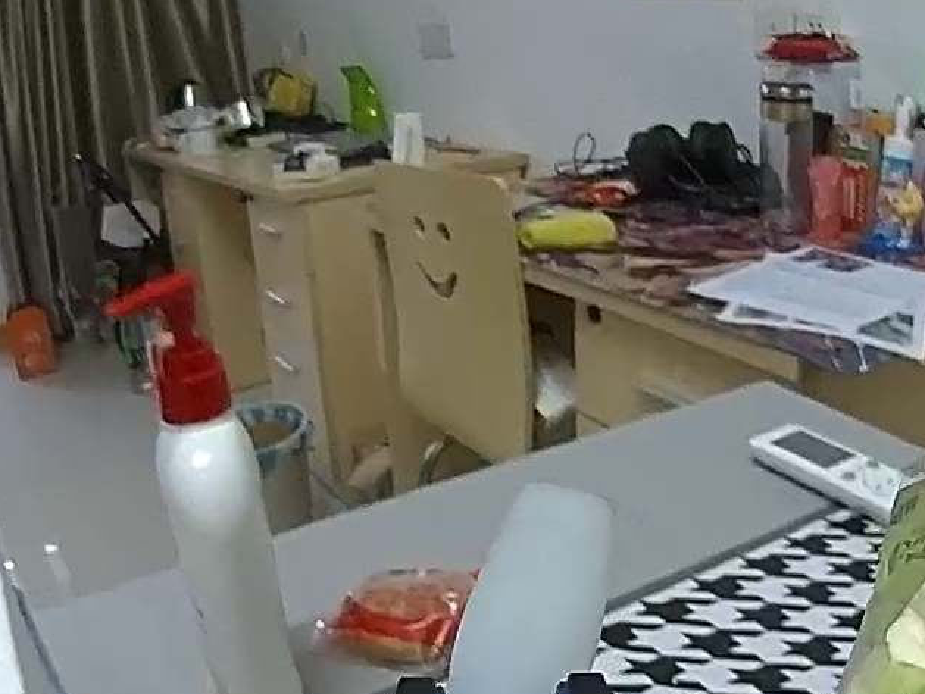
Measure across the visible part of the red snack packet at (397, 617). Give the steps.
Real size ≈ 4.7 cm
Edges: (396, 668), (399, 572)
Size in the image = √((399 − 396)² + (668 − 572)²) = 96 px
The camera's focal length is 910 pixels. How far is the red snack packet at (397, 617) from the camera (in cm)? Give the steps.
Depth = focal length × real size / size in the image = 910 × 4.7 / 96 = 44.6 cm
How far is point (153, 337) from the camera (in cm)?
267.4
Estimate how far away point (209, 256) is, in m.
2.475
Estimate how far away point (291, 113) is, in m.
2.761
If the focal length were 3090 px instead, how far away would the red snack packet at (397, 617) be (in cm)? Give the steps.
Depth = focal length × real size / size in the image = 3090 × 4.7 / 96 = 151.3 cm
